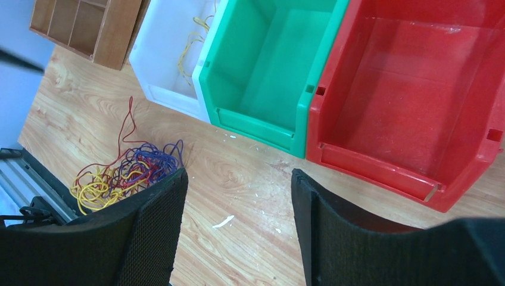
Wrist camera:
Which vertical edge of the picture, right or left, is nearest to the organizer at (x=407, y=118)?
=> right
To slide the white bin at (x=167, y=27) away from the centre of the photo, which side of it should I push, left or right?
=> right
